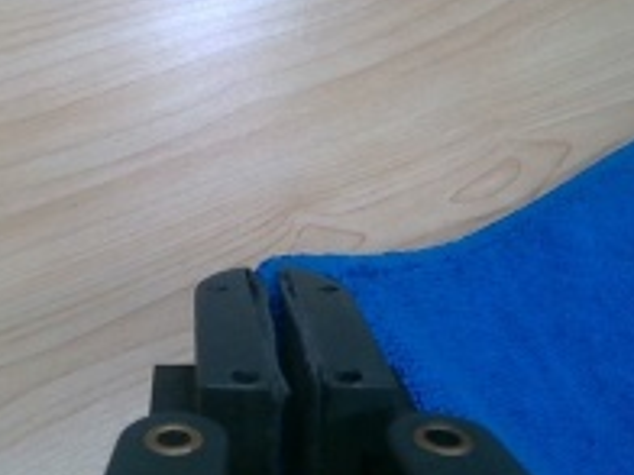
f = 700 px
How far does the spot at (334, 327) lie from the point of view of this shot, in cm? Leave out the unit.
9.5
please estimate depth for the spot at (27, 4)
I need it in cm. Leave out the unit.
25.0
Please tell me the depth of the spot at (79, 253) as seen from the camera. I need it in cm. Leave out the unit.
19.4
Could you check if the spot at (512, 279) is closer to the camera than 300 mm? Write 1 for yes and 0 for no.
1
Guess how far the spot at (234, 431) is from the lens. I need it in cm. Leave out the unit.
7.9
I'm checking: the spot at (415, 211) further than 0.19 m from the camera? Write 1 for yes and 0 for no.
1
